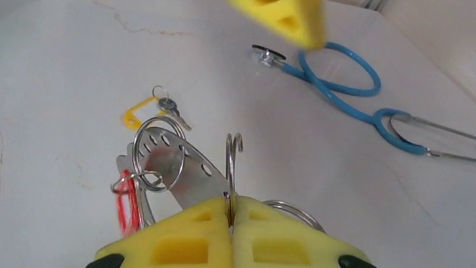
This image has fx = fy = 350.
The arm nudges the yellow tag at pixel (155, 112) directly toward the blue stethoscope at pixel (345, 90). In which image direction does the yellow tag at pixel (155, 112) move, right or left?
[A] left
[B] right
[B]
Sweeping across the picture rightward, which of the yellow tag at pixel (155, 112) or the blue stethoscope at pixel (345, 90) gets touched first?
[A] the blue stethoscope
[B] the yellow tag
[B]
